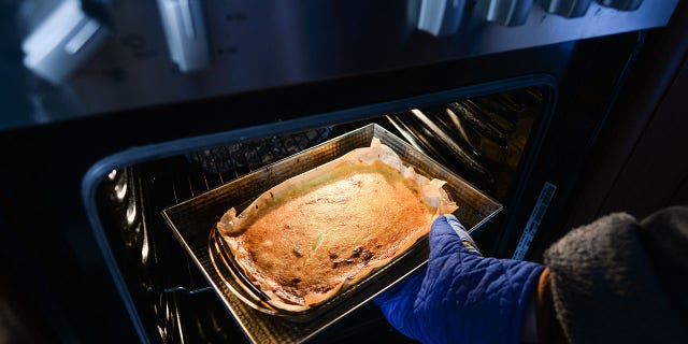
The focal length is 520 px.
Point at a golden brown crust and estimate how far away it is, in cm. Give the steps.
Position in the image: (332, 227)
Edge pixels: (240, 263), (440, 182)
Span in the image = √((440 − 240)² + (263 − 182)²) = 216 px
True span ≈ 25.0 cm
Depth = focal length × true span ÷ span in the image = 520 × 25.0 ÷ 216 = 60.2 cm
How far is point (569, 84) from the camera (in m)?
0.454
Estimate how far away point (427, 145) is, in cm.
69.5
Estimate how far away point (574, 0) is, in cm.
34.6
